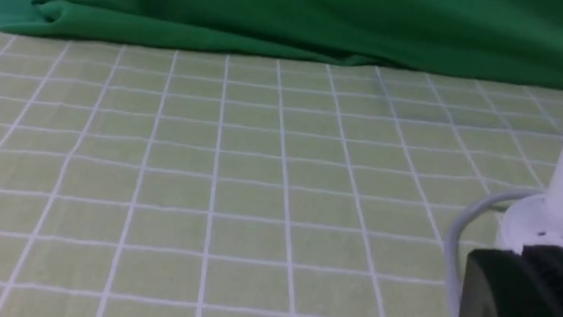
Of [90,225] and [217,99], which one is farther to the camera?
[217,99]

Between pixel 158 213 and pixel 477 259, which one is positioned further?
pixel 158 213

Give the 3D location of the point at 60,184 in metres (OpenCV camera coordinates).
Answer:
(-0.140, 0.017, 0.429)

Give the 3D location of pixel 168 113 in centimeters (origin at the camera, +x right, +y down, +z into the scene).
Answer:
(-8.9, -3.6, 53.5)

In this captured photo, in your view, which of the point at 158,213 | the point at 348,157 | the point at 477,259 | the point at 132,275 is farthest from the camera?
the point at 348,157

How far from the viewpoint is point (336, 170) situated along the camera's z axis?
0.489 meters

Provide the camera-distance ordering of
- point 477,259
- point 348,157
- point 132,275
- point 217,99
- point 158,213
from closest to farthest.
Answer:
1. point 477,259
2. point 132,275
3. point 158,213
4. point 348,157
5. point 217,99

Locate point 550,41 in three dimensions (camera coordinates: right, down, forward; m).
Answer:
(0.259, -0.113, 0.661)

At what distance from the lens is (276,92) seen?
59.5 centimetres

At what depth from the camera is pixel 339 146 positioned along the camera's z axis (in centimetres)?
52.1

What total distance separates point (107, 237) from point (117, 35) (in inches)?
12.31

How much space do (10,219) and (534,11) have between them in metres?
0.515

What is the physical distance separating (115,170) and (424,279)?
0.210 m

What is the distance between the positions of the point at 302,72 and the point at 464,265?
28.5cm

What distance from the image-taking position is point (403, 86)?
64.0 centimetres

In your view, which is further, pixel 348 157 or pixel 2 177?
pixel 348 157

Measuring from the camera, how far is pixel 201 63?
631 mm

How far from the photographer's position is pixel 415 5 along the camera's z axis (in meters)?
0.650

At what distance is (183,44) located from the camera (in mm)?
661

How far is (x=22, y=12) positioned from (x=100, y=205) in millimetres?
349

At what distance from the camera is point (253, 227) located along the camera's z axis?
41.7 cm

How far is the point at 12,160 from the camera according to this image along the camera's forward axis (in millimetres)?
447

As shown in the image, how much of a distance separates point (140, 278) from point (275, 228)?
0.304 feet
